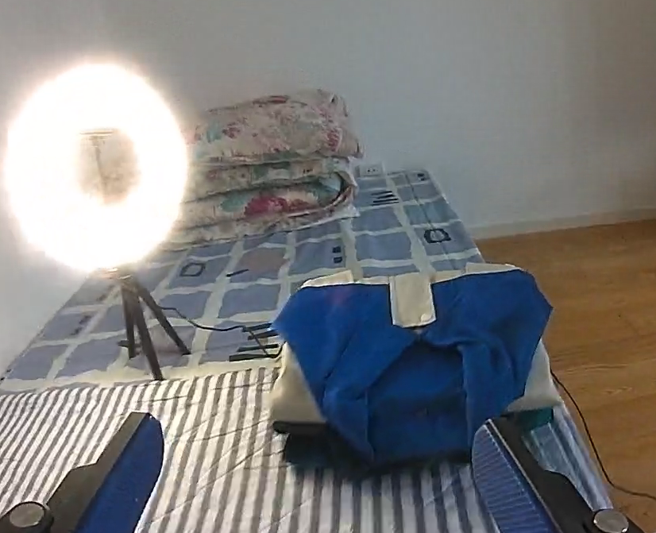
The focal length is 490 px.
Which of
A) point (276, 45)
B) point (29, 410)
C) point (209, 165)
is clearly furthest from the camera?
point (276, 45)

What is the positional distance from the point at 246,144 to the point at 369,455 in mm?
879

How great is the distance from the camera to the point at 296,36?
1.540m

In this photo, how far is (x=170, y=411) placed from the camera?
0.673 m

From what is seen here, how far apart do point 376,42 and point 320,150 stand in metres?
0.650

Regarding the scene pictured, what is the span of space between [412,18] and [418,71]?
18.9cm

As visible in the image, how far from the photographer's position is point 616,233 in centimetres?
165.3

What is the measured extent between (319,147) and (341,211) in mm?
263

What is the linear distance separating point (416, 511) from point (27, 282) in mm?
1049

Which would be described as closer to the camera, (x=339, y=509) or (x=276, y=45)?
(x=339, y=509)

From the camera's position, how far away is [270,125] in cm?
116.1

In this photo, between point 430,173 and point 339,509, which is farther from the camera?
point 430,173

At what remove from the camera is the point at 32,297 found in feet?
3.467

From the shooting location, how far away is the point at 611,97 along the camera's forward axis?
1.546 meters

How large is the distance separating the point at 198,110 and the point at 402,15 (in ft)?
2.562

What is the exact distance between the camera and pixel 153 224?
769 millimetres

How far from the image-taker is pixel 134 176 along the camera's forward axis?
2.431 ft

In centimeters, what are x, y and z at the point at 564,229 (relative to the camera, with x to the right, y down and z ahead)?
(92.9, -15.0, 176.0)

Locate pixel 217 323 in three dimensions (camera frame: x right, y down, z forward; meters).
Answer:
(-0.208, 0.107, 0.899)

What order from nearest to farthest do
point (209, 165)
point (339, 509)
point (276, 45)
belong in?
point (339, 509) < point (209, 165) < point (276, 45)

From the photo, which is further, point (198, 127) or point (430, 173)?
point (430, 173)

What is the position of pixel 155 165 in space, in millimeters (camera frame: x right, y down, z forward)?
(-275, -162, 734)

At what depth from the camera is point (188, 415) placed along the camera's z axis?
65.9cm
